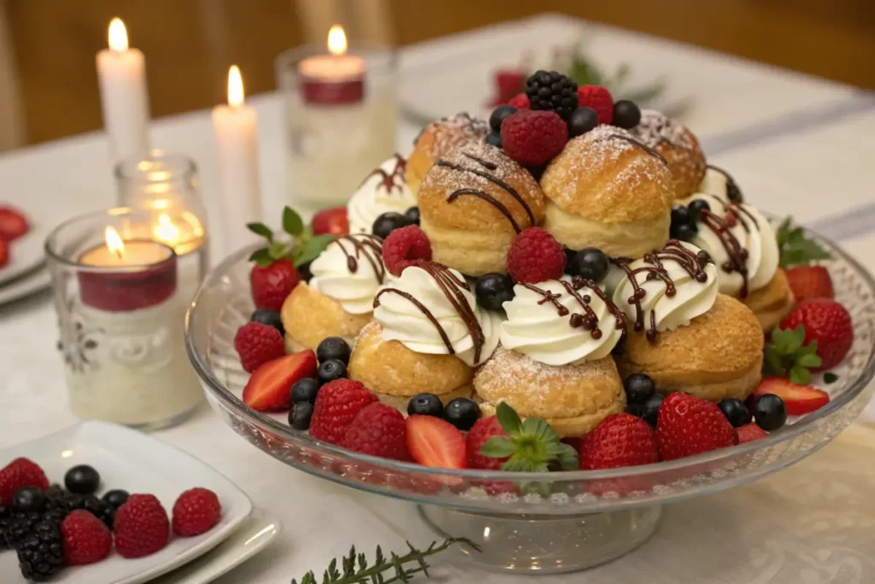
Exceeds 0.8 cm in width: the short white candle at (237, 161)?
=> Yes.
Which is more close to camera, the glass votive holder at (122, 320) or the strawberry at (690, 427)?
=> The strawberry.
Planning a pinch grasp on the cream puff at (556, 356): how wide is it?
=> 6 cm.
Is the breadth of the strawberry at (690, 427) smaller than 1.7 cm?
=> No.
